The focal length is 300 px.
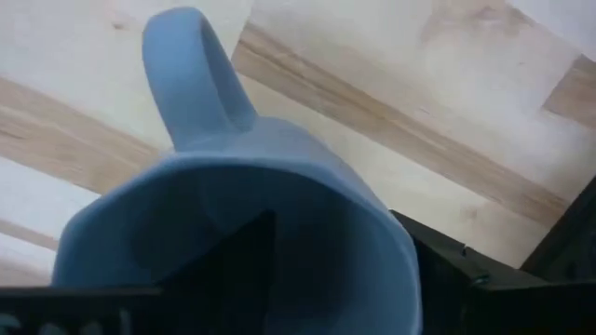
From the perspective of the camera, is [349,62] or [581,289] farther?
[349,62]

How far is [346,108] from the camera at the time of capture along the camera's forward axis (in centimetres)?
15.2

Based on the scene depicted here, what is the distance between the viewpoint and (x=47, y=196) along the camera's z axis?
156 mm

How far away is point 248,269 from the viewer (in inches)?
2.81

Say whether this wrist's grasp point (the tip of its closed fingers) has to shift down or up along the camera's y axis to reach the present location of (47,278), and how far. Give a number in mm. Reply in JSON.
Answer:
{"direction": "down", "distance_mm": 44}

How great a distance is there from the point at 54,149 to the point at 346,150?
0.147 metres

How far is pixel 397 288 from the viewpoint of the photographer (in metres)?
0.080

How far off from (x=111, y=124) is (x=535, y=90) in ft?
0.714

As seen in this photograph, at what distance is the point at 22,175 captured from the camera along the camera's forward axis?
15.2 centimetres

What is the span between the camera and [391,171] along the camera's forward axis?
166mm

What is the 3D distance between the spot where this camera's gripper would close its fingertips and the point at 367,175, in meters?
0.064

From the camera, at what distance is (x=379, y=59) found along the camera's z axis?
146 millimetres

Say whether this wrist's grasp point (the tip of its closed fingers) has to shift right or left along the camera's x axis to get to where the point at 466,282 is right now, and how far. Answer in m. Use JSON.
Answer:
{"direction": "right", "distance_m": 0.023}

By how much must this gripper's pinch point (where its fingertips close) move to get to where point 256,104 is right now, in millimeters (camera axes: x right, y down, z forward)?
(-31, -51, 39)

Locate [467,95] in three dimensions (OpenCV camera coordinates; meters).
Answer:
(0.088, -0.039, 0.155)

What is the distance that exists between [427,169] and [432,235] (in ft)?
0.310

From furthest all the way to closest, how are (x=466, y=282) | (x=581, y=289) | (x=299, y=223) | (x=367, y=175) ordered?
(x=367, y=175), (x=299, y=223), (x=466, y=282), (x=581, y=289)

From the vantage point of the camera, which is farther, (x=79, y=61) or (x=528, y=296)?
(x=79, y=61)

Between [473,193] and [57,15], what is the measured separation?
0.227 m

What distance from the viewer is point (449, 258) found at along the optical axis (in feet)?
0.224

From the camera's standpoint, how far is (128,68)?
139 millimetres

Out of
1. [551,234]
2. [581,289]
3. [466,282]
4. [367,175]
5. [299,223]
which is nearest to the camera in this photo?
[581,289]

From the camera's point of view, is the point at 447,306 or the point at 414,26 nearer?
the point at 447,306

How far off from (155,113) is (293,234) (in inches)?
3.49

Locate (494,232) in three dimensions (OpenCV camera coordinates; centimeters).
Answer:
(12.2, 3.9, 18.6)

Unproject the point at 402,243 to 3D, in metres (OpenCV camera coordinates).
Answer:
(0.024, 0.017, 0.071)
